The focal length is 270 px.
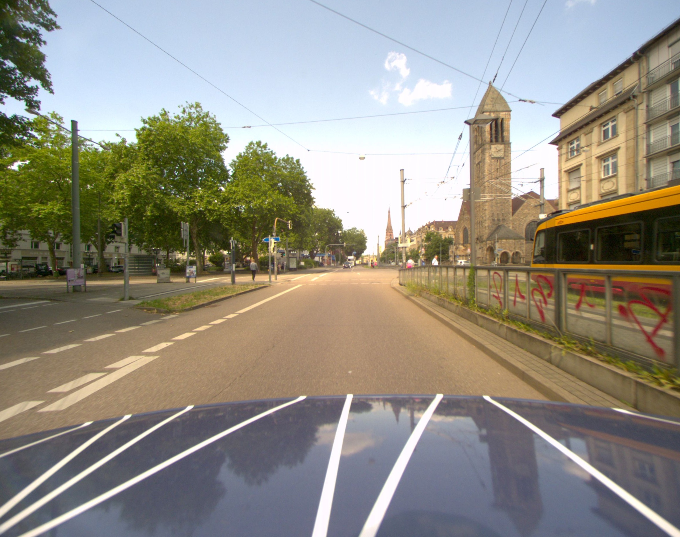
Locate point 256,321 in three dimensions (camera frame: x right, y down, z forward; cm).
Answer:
(-238, 150, 774)

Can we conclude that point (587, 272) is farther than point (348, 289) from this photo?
No

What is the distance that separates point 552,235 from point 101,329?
16429 millimetres

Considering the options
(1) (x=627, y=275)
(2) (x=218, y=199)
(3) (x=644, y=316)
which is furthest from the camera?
(2) (x=218, y=199)

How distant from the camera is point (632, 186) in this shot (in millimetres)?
21644

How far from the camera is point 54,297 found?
1373 centimetres

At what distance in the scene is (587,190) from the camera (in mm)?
26198

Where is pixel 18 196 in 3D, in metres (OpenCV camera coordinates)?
(-33.03, -7.48, 28.52)

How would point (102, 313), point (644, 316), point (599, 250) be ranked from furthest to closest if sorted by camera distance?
1. point (102, 313)
2. point (599, 250)
3. point (644, 316)

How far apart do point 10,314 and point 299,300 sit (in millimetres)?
10108

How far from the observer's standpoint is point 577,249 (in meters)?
10.2

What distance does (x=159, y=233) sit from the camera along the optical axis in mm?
38037

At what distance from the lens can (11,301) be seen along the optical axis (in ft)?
43.6

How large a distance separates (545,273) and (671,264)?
192 inches

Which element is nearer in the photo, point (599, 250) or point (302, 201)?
point (599, 250)

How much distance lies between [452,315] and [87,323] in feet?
33.8

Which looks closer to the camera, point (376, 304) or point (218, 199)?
point (376, 304)

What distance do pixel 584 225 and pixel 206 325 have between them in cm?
1303

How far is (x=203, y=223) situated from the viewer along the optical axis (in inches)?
1612

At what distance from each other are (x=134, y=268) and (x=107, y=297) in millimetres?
26240

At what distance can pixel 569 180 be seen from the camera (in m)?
28.4

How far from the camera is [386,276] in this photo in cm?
2463

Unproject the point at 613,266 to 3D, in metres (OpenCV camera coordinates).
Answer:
(8.84, -0.07, 8.25)
